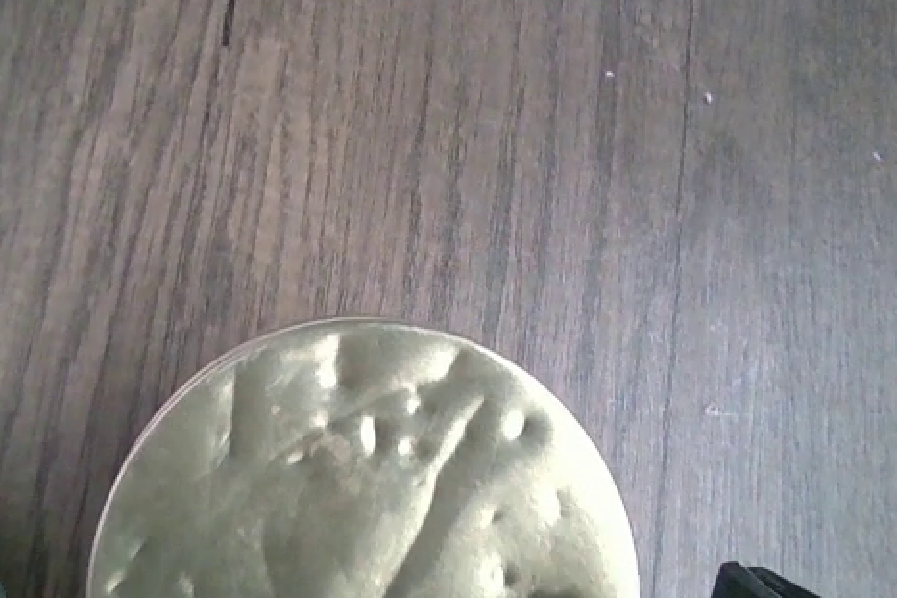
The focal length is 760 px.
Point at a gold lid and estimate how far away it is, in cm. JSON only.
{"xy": [369, 548], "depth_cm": 10.9}
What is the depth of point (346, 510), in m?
0.110
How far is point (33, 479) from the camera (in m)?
0.175
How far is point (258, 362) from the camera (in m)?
0.112
